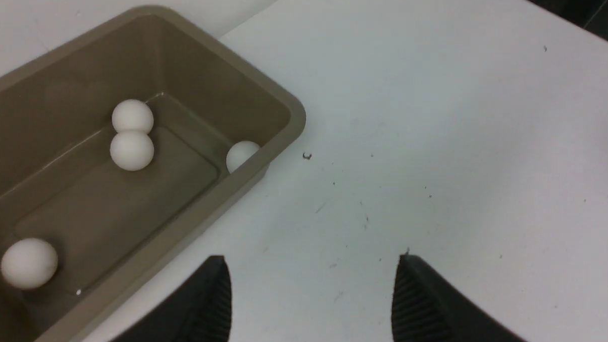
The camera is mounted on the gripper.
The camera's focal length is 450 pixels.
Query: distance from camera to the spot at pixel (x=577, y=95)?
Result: Roughly 60.8 centimetres.
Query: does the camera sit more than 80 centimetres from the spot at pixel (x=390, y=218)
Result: No.
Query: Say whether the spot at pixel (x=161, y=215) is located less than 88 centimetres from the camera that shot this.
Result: Yes.
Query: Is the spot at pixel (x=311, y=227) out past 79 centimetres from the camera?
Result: No.
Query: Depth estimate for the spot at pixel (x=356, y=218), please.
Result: Roughly 46.7 centimetres.
